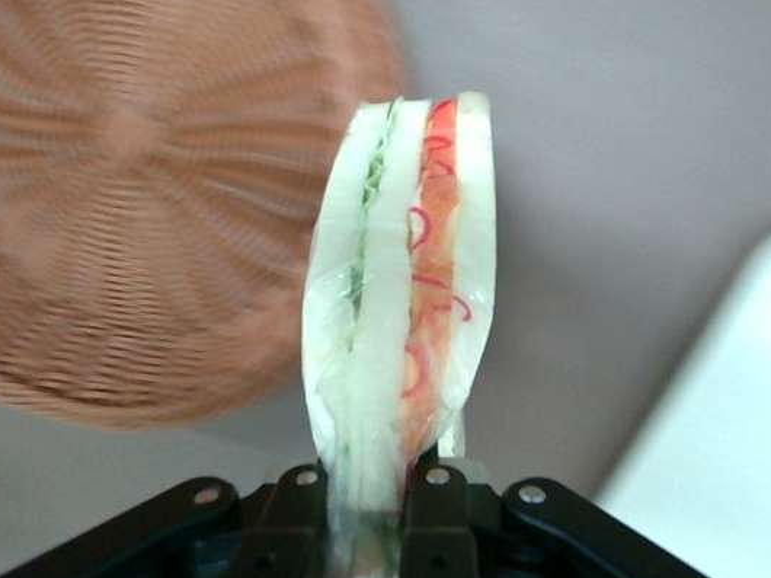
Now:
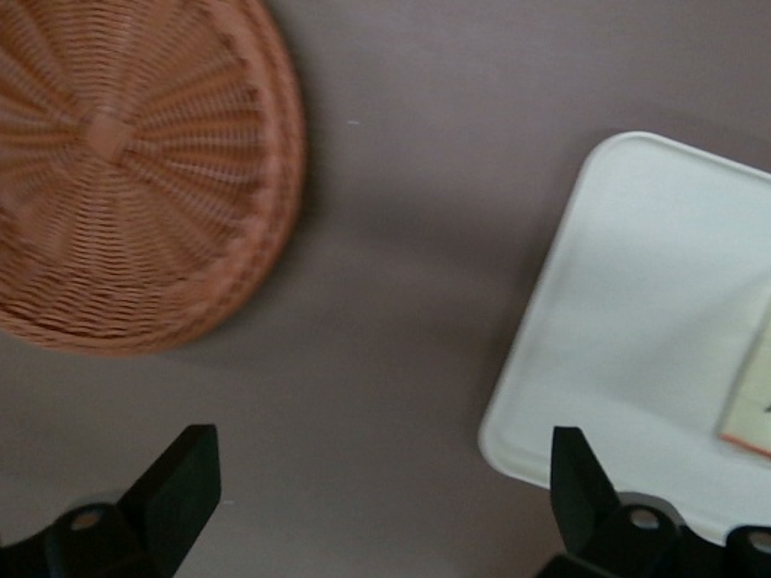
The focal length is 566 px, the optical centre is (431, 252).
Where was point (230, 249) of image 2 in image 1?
[273, 303]
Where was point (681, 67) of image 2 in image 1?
out of view
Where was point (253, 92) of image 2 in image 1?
[332, 104]
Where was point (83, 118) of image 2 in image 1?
[99, 106]
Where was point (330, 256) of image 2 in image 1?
hidden
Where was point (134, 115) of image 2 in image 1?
[169, 111]
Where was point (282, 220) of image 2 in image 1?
hidden
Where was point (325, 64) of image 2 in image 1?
[432, 80]
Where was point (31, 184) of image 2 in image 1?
[19, 181]
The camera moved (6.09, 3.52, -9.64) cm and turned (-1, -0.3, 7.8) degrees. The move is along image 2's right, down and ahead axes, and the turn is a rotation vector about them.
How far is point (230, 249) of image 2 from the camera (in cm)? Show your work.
Same point in image 1: (273, 303)
Lens distortion: small
Without the rotation = (273, 303) rotated by (1, 0.3, -7.8) degrees = (284, 314)
Disparity in y = 314 - 249 = 65 px
Pixels from centre = 314 - 252 = 62 px
Depth = (focal length × move down - pixels from centre × move ahead) / disparity = (566 × 3.52 - 62 × (-9.64)) / 65 = (1992.32 - (-597.68)) / 65 = 2590 / 65 = 39.8 cm
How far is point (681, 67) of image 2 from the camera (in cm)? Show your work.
Same point in image 1: out of view, so can't triangulate
Depth ≈ 35.7 cm
